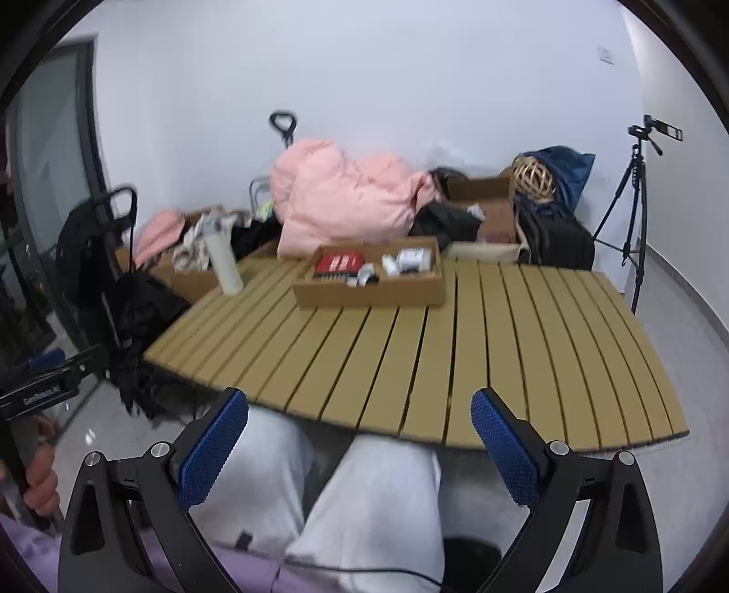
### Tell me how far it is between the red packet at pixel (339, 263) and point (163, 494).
Close to 67.7 centimeters.

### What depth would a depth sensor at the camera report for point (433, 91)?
I'd say 85.7 centimeters.

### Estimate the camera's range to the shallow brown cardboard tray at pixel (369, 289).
It's about 55.5 centimeters away.

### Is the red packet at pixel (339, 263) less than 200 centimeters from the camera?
Yes.

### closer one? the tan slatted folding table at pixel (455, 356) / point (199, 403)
The tan slatted folding table at pixel (455, 356) is the nearer one.

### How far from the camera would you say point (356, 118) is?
100.5 centimeters.

